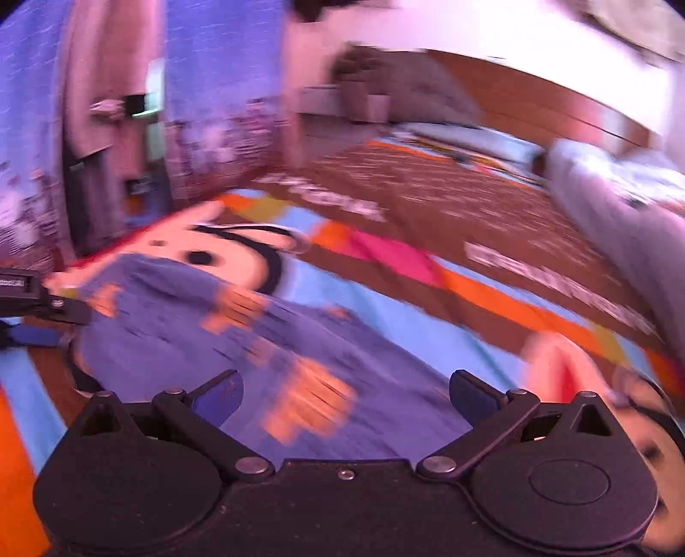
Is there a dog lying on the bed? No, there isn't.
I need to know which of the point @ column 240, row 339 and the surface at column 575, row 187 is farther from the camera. It's the surface at column 575, row 187.
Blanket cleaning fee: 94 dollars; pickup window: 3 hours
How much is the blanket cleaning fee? 94 dollars
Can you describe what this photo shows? A bluish-purple piece of cloth with orange markings lies on a bed covered by a brown blanket with colorful stripes and cartoon faces. Patterned blue curtains hang on the left, and pillows or bedding are at the far end. A black two-jawed gripper reaches in from the bottom.
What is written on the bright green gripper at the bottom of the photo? The gripper at the bottom is black, not bright green, and no writing is visible on it.
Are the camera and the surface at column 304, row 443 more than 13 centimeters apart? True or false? True.
